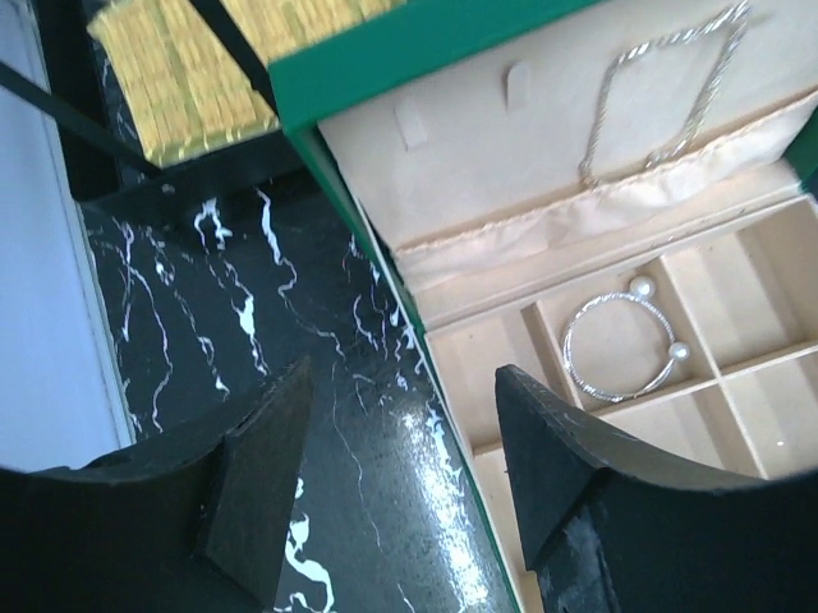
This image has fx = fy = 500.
Quick check: the box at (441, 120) or the black rack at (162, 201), which is closer to the claw?
A. the black rack
B. the box
Answer:
B
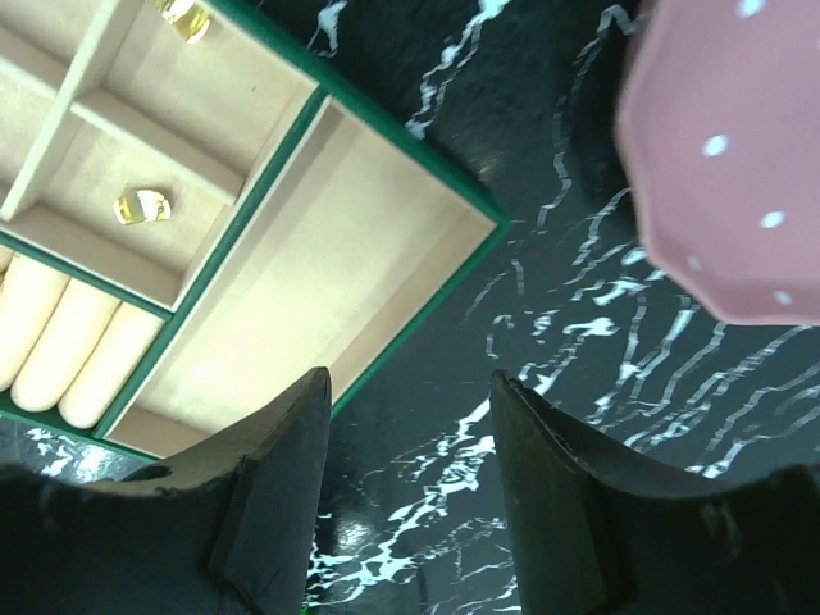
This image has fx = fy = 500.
Quick check: the gold stud at (137, 205) or the box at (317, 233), which is closer to the claw?
A. the gold stud
B. the box
Answer:
B
